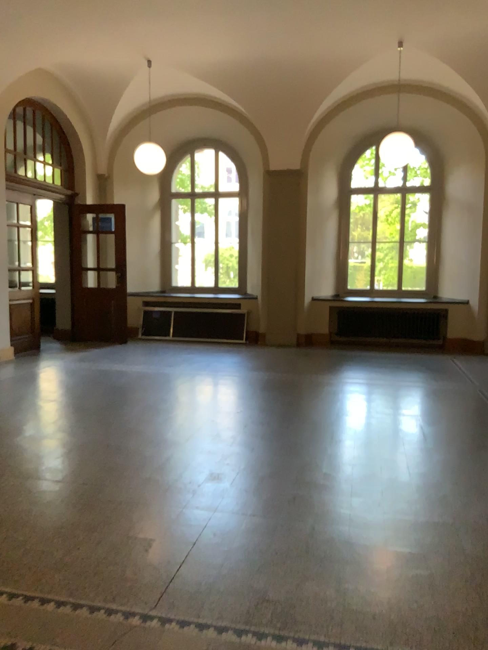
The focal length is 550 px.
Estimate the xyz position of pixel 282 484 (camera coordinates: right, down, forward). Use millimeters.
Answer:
(266, 1138, 3713)

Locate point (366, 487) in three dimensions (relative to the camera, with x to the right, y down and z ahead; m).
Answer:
(0.83, 1.15, 3.69)

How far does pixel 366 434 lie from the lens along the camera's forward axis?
15.9ft

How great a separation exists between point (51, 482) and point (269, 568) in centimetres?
176

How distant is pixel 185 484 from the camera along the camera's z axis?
370 cm

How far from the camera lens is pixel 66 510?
10.8 ft

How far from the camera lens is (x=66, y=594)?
2461 millimetres

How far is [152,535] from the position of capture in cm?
299

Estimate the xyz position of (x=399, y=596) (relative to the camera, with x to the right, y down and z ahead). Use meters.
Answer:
(0.71, 1.26, 2.47)

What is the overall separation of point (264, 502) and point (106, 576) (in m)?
1.15

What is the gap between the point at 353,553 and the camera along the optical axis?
112 inches

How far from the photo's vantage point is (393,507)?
3.39 m

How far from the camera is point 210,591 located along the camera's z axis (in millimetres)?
2471

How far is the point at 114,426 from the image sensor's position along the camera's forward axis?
4.99 metres

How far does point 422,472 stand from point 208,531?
1.75 metres
